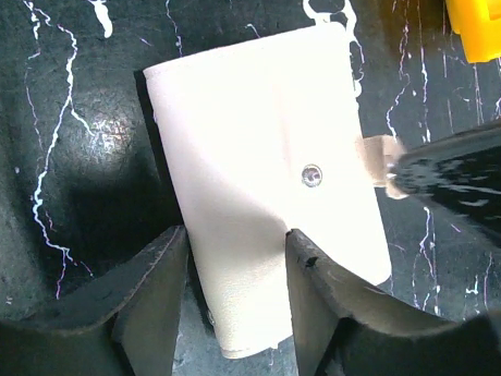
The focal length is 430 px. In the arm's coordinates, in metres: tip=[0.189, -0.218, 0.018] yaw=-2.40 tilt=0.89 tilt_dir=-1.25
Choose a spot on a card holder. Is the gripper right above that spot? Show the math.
Card holder: at (259, 169)
Where the gripper would land: (233, 238)
Error right in the picture ≈ 0.006 m
Error up in the picture ≈ 0.024 m
Picture right, in the arm's axes = (cos(yaw), sin(yaw)) = (cos(-2.40), sin(-2.40)) = (-0.737, -0.675)
Picture up, in the arm's axes = (-sin(yaw), cos(yaw)) = (0.675, -0.737)
Move = error right × picture right + error up × picture up = 0.006 × (-0.737, -0.675) + 0.024 × (0.675, -0.737) = (0.012, -0.022) m
Target = tip + move = (0.189, -0.218) + (0.012, -0.022) = (0.201, -0.240) m
Length of the move = √(0.012² + (-0.022)²) = 0.025 m
Lined up (within 0.02 m)? 0.025 ≥ 0.02, so no
